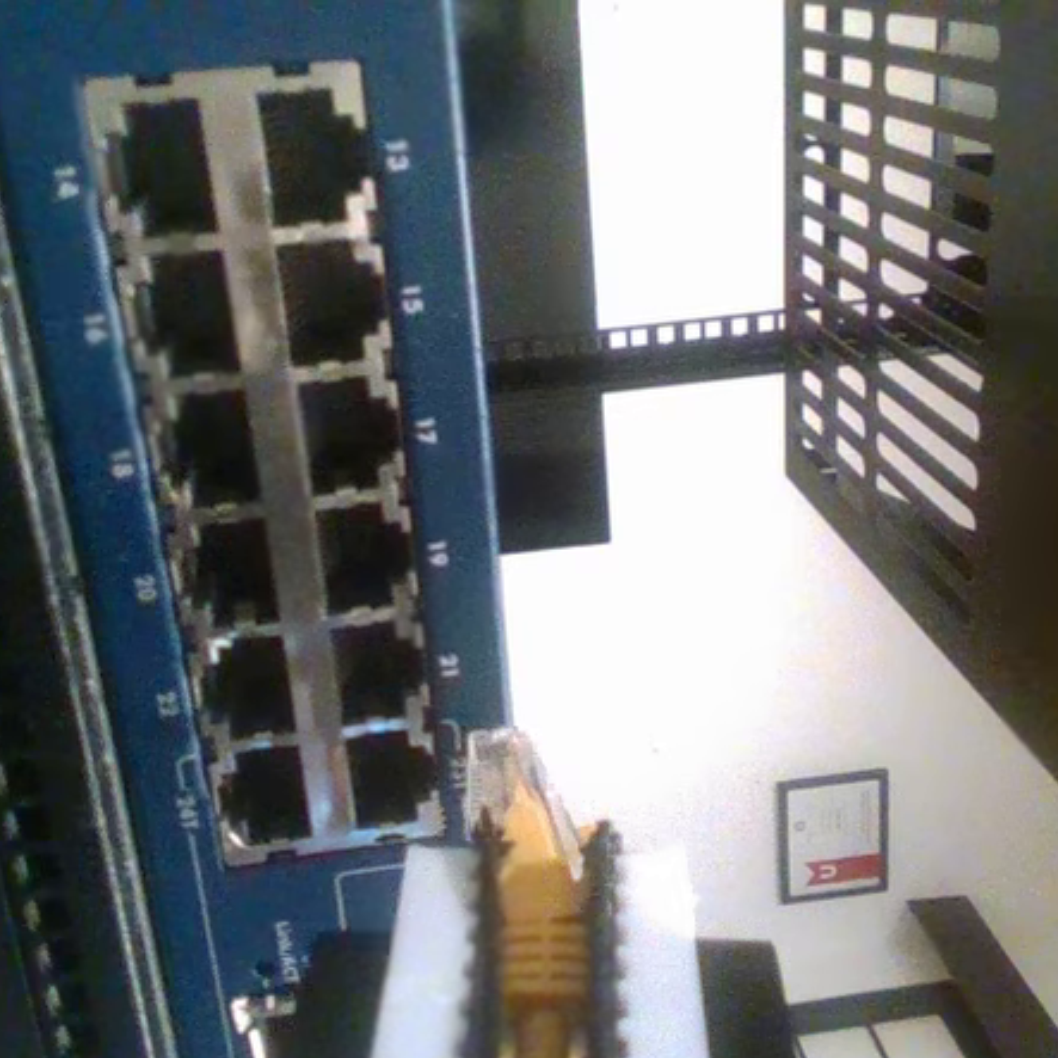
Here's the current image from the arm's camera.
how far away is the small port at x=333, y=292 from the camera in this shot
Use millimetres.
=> Somewhere near 148 millimetres.
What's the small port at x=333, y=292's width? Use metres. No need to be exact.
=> The small port at x=333, y=292: about 0.01 metres.
